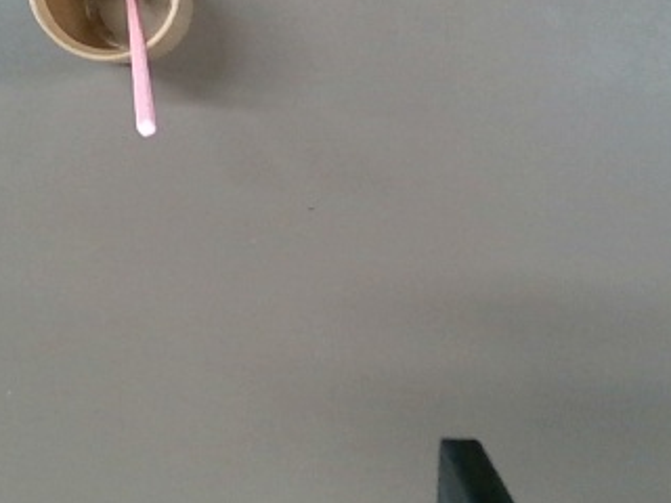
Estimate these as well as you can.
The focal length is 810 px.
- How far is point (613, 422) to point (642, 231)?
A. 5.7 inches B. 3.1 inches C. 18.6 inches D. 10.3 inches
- A.
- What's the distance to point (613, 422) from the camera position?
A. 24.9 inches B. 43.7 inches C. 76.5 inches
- A.
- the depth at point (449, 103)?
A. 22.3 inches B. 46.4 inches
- A.
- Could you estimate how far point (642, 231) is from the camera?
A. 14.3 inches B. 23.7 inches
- B.
